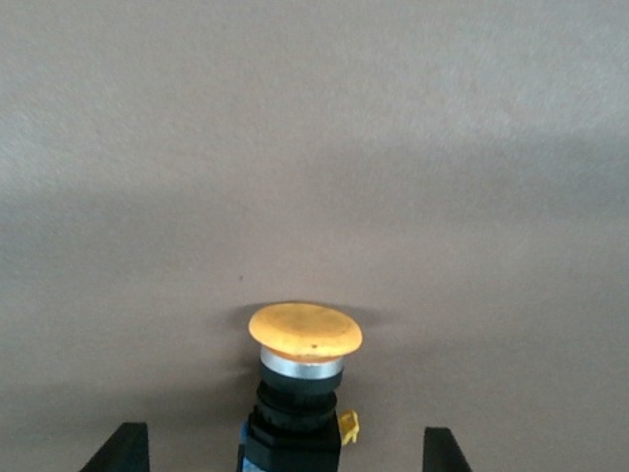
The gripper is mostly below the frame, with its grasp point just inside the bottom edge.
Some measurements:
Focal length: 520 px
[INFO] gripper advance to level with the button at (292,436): 1.0 centimeters
